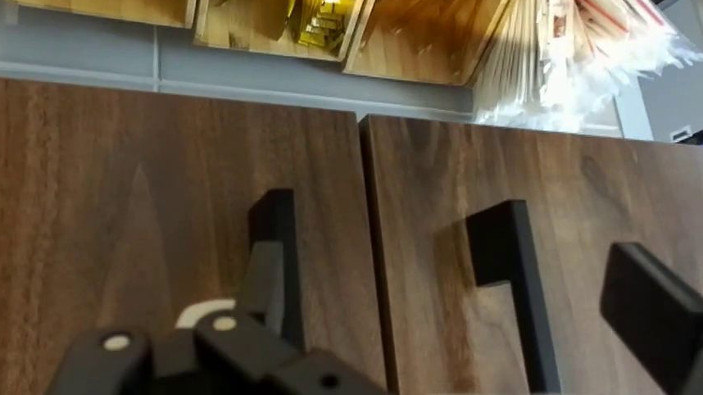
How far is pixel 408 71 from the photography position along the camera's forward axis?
69.7 cm

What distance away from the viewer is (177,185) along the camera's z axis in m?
0.232

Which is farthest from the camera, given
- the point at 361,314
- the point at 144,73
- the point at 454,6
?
the point at 454,6

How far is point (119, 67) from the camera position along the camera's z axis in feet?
1.931

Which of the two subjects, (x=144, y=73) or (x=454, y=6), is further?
(x=454, y=6)

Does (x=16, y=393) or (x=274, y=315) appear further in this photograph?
(x=16, y=393)

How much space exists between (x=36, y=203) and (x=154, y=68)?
42.0 centimetres

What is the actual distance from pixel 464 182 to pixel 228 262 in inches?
4.77

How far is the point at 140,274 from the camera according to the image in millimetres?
216

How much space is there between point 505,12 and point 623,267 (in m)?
0.568

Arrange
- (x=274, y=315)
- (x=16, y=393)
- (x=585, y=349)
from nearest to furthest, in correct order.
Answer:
1. (x=274, y=315)
2. (x=16, y=393)
3. (x=585, y=349)

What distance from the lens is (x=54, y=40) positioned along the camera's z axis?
22.90 inches

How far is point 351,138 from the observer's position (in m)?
0.271

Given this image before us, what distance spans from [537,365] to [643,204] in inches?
5.55

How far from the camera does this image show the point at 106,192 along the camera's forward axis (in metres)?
0.220

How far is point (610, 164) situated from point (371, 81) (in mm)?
405

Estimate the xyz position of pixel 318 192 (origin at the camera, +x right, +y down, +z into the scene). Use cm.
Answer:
(-1.4, -0.2, 25.6)

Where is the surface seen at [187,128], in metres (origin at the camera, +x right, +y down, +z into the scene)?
(-0.067, -0.028, 0.241)

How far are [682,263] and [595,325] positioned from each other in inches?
2.99

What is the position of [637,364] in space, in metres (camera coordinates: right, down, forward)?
(0.138, 0.081, 0.298)

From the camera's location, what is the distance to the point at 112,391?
9.3 cm

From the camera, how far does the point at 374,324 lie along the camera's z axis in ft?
0.814

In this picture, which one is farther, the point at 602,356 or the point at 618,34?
the point at 618,34
